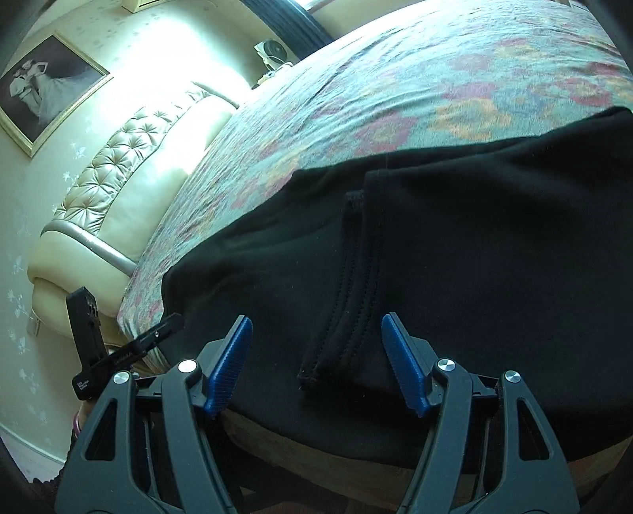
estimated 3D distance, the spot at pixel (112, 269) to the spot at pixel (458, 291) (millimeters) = 1165
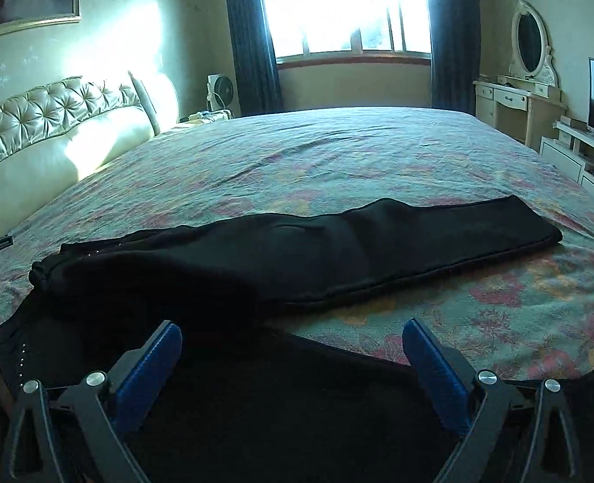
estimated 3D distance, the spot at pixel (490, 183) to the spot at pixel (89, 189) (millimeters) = 1225
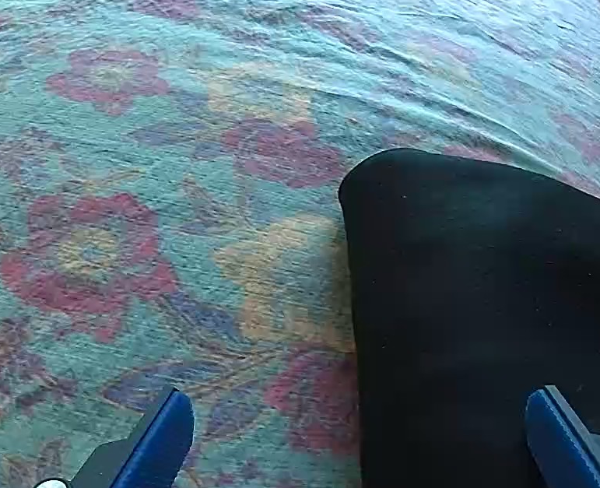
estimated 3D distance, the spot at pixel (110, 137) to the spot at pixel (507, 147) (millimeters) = 276
